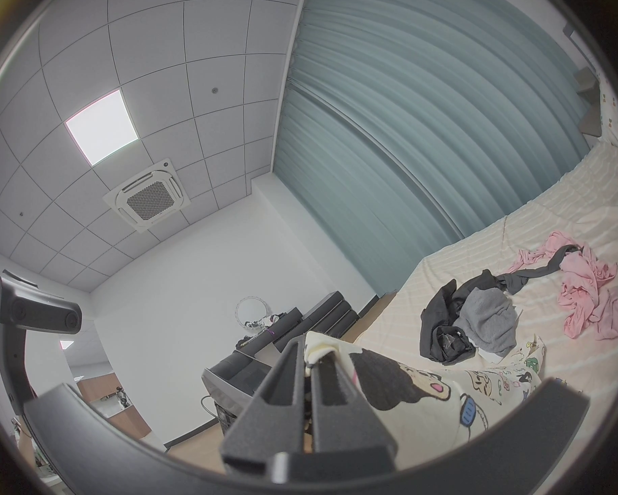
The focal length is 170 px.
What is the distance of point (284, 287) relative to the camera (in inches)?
107.96

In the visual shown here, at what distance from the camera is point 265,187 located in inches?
115.76

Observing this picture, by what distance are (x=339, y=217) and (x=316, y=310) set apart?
4.410ft

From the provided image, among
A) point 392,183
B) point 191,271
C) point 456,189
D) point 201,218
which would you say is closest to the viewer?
point 456,189

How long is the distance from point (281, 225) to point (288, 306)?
4.333 ft

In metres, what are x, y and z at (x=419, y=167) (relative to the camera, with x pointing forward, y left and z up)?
(1.254, -0.934, 0.667)

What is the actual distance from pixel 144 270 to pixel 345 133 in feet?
11.692

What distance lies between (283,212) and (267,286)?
123.5cm

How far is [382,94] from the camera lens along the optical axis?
3.609ft

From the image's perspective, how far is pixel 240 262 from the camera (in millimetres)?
2724

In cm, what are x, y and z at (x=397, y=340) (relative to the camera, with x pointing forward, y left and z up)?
(72.6, -42.3, -44.1)

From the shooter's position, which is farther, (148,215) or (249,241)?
(249,241)

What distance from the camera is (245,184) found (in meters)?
2.936

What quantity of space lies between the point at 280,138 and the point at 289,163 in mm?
422

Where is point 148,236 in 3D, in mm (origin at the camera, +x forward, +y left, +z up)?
(2145, 2541, 172)

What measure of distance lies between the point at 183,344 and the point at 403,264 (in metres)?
3.236

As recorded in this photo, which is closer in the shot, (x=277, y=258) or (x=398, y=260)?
(x=398, y=260)

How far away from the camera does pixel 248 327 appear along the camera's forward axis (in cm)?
236.2

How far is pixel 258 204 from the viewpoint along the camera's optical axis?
3206 millimetres

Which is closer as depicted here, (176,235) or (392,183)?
(392,183)

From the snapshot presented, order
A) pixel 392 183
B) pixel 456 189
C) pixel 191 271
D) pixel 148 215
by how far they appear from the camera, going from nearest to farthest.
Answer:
pixel 456 189
pixel 392 183
pixel 148 215
pixel 191 271

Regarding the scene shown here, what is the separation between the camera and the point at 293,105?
1.843 metres

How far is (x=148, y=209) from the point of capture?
179.4cm
